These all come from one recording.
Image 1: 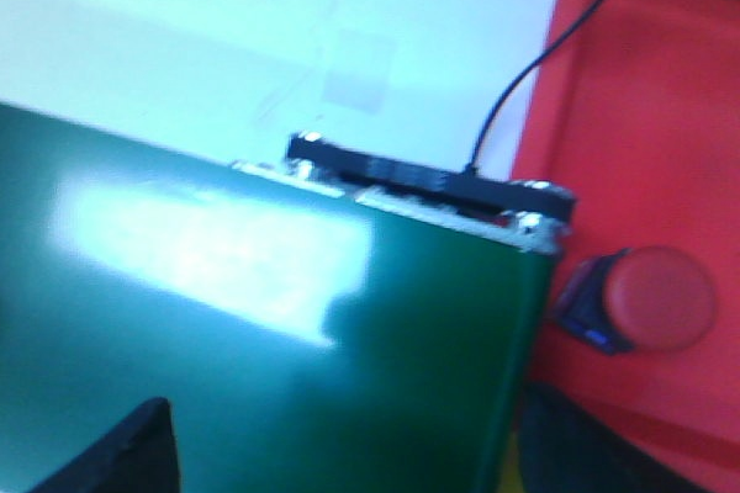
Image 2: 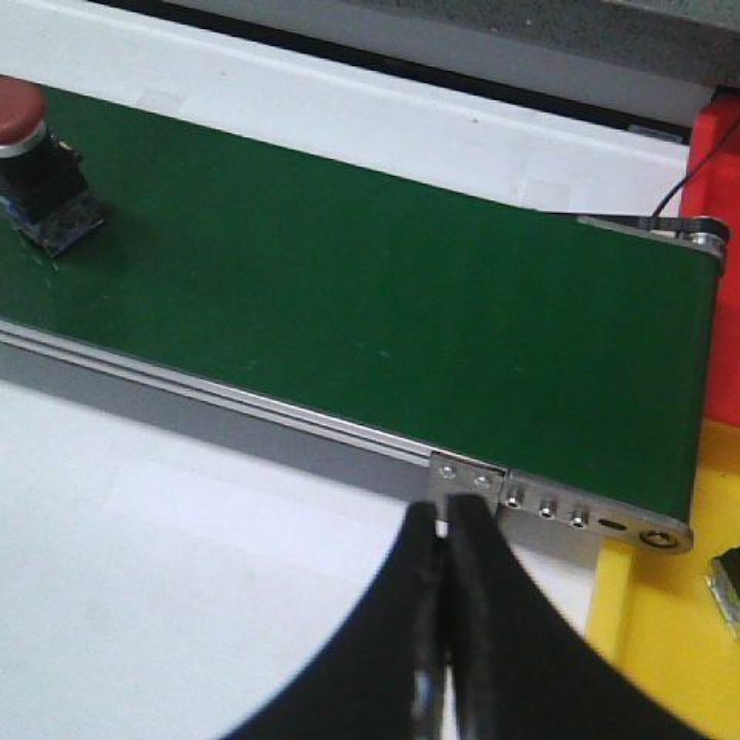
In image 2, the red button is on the left.
